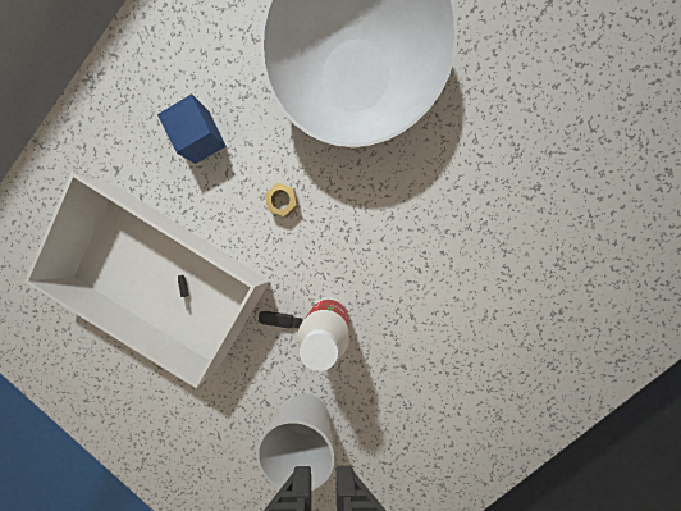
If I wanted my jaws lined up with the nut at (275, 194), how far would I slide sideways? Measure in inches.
Left: 2.0 in.

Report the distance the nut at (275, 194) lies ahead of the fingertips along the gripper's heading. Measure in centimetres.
Roughly 26.8 cm.

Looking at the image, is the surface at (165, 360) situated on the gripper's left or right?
Left.

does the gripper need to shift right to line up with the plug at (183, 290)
No.

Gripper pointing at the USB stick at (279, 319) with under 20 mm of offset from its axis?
No.

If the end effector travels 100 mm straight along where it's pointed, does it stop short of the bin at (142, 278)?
Yes.

